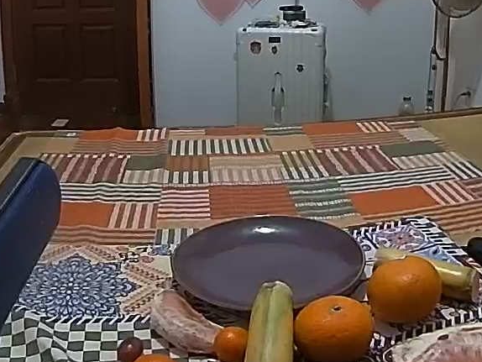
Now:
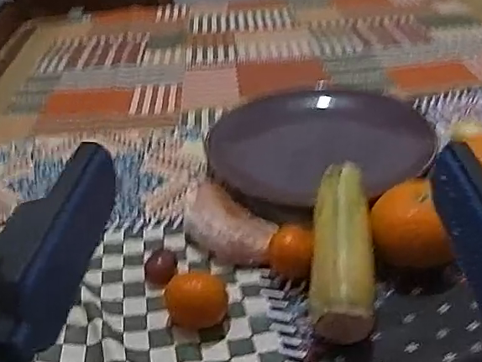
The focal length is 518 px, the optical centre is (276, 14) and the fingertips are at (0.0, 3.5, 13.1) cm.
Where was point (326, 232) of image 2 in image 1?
[258, 330]
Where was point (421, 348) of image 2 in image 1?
out of view
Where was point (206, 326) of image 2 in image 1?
out of view
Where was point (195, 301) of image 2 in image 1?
out of view
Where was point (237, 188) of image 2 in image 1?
[195, 296]
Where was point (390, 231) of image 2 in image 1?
[309, 332]
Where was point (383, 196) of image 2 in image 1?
[306, 307]
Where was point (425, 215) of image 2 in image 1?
[337, 321]
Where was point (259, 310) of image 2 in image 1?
out of view
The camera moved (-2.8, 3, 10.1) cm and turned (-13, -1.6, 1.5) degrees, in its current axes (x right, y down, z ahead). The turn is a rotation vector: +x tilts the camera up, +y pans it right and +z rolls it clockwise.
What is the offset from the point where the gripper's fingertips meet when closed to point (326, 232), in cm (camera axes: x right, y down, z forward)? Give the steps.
In image 1: (258, 330)
Lens distortion: too large to triangulate
Depth by eye ≈ 28.2 cm
Right of the camera ≈ 2.9 cm
Down from the camera ≈ 12.7 cm
Offset = (right, down, depth) − fingertips = (2.9, 12.7, 28.2) − (0.0, 3.5, 13.1) = (2.9, 9.2, 15.1) cm
Between the fingers? no
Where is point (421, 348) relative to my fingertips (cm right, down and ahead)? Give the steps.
In image 1: out of view, so can't triangulate
Depth by eye ≈ 23.0 cm
Right of the camera ≈ 7.9 cm
Down from the camera ≈ 18.2 cm
Offset = (right, down, depth) − fingertips = (7.9, 18.2, 23.0) − (0.0, 3.5, 13.1) = (7.9, 14.7, 9.9) cm
Between the fingers? no
